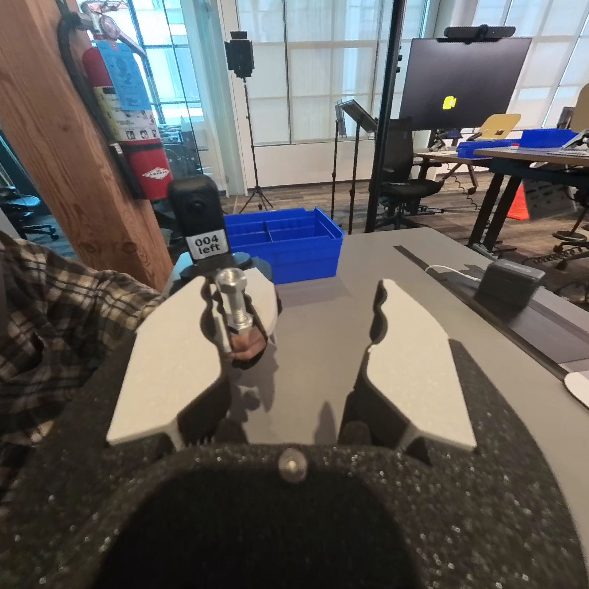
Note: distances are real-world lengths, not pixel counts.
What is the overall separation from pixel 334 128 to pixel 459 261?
16.248ft

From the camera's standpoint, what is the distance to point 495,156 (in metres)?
1.772

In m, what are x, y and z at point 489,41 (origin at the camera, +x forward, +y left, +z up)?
(3.167, -2.502, 3.238)

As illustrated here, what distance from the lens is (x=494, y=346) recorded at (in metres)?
0.368

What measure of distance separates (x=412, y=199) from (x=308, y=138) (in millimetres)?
3124

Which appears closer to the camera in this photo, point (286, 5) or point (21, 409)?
point (21, 409)

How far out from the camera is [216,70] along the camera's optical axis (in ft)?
11.766

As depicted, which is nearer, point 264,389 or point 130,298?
point 264,389

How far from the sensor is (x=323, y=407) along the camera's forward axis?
0.301 metres

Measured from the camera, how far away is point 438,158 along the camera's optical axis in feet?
7.267

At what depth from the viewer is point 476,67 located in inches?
129.59

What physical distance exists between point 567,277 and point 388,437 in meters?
2.691

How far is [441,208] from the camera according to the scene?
3.295m

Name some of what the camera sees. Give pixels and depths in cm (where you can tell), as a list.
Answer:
- bolt [234, 302]: 15.4 cm
- nut [240, 325]: 16.5 cm
- white cable [454, 270]
- grey table [318, 350]: 37.8 cm
- blue divided bin [286, 248]: 48.3 cm

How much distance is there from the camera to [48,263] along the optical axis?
0.345 m

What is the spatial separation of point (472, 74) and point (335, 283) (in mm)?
4663

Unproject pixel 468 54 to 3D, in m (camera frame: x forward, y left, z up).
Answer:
(3.194, -2.254, 3.107)

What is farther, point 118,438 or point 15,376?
point 15,376
